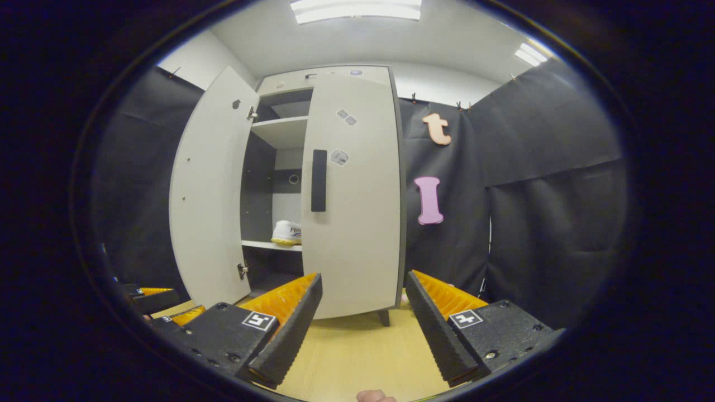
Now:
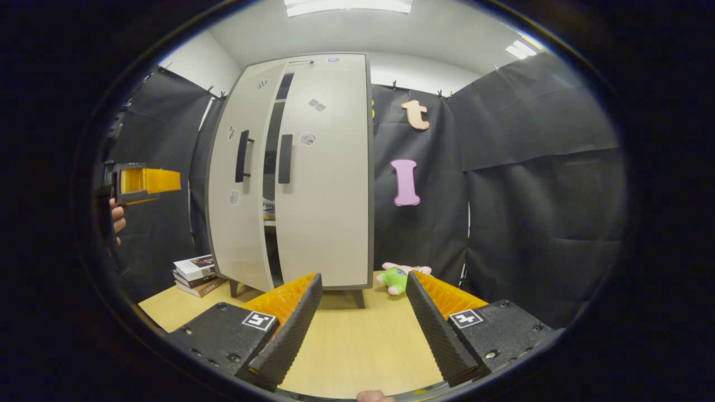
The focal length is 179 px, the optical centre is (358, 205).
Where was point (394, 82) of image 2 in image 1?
[413, 95]
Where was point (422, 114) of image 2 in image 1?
[443, 128]
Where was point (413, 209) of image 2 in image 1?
[436, 227]
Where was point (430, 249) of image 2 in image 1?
[452, 267]
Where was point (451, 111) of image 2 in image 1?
[470, 125]
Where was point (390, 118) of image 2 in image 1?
[411, 133]
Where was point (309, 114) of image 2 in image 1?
[336, 130]
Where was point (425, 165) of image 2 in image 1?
[448, 182]
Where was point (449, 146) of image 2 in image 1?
[471, 161]
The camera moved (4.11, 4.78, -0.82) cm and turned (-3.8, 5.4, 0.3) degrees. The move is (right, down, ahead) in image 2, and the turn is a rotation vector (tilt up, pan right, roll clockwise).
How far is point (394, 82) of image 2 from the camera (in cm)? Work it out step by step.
Match in image 1: (413, 95)
Lens distortion: too large to triangulate
Estimated depth ≈ 104.8 cm
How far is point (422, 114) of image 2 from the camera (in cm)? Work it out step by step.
Match in image 1: (443, 128)
Lens distortion: too large to triangulate
Estimated depth ≈ 105.3 cm
